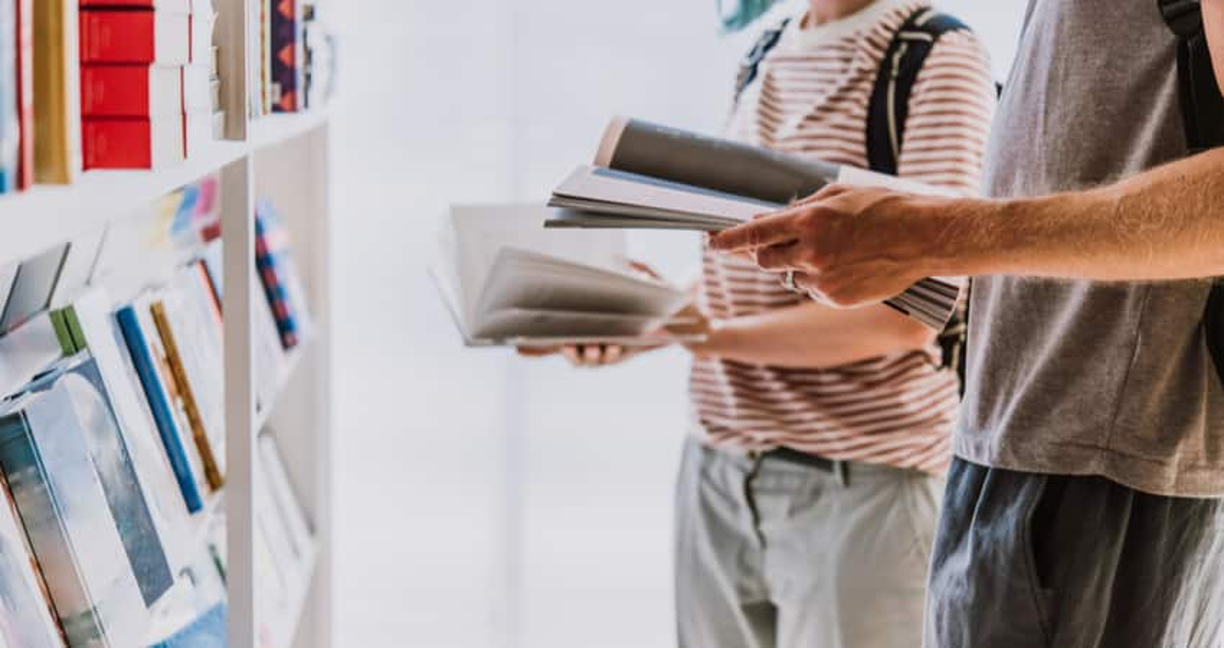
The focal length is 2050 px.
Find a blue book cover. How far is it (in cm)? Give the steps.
Position in the image: (117, 477)
Endpoints: (71, 362), (160, 595)
Size in the image = sqrt((160 - 71)**2 + (595 - 362)**2) = 249 px
Real size ~ 20.7 cm
Depth = focal length * real size / size in the image = 2050 * 20.7 / 249 = 170.4 cm
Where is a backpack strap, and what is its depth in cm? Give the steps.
Position in the image: (893, 131)
Endpoints: (902, 25), (962, 393)
Size in the image = sqrt((962 - 902)**2 + (393 - 25)**2) = 373 px
Real size ~ 37.1 cm
Depth = focal length * real size / size in the image = 2050 * 37.1 / 373 = 203.9 cm
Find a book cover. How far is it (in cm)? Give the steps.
Position in the image: (131, 418)
Endpoints: (85, 294), (186, 562)
Size in the image = sqrt((186 - 85)**2 + (562 - 294)**2) = 286 px
Real size ~ 25.1 cm
Depth = focal length * real size / size in the image = 2050 * 25.1 / 286 = 179.9 cm
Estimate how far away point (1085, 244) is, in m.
1.521
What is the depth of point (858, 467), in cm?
209.2
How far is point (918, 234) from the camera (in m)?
1.591
